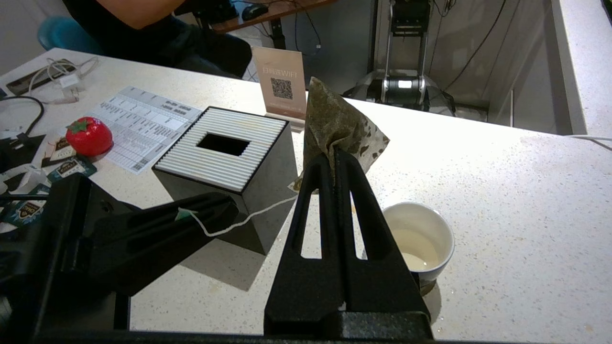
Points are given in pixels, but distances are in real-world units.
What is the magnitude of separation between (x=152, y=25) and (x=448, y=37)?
4.204 ft

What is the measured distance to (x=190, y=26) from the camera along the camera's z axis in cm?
123.8

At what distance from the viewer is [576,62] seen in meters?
0.677

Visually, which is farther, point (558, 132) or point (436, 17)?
point (436, 17)

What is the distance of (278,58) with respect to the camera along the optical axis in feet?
1.811

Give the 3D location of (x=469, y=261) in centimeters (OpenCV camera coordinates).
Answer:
(22.4, 12.3, 42.1)

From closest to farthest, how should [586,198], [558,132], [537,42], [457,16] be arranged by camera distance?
[586,198] → [558,132] → [537,42] → [457,16]

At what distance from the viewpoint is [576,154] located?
1.682 feet

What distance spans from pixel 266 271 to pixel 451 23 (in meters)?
1.442

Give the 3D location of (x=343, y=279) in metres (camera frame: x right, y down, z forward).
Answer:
(0.009, 0.027, 0.078)

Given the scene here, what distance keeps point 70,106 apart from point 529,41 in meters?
1.518

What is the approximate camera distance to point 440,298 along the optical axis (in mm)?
394

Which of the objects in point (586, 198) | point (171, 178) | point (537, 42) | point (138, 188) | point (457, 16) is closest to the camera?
point (171, 178)

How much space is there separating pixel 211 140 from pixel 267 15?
84.7 centimetres

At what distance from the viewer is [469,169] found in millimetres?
520

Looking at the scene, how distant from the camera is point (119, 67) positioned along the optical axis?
34.85 inches

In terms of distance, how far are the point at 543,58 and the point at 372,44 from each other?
0.835 meters

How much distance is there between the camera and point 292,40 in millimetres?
1665

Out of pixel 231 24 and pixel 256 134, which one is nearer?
pixel 256 134

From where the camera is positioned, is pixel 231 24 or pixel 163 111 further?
pixel 231 24

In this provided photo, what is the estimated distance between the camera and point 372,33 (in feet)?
5.102

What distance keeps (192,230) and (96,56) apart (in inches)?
40.48

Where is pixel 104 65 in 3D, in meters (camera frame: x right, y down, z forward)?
(-0.595, -0.313, 0.897)
